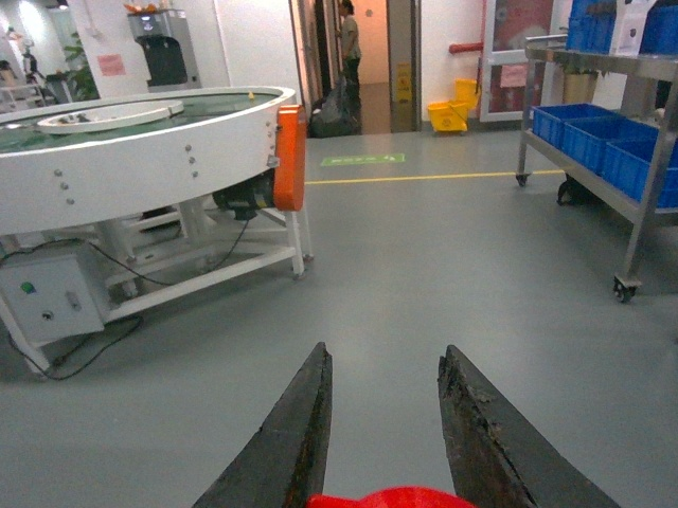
Tell me: the point at 47,241 or the point at 290,487, which is nearer the camera?

point at 290,487

Taking depth into account, what's the distance between the point at 94,372 and the point at 47,241, in feet? Leave out the unit.

1.8

Judging by depth only, is the point at 94,372 nearer to the viewer than the point at 462,439? Reply YES or NO.

NO

For my depth test, please say which of the point at 306,423 and the point at 613,272 is the farther object.

point at 613,272

Range to the point at 22,261, in feet? Leave out the unit.

4.7

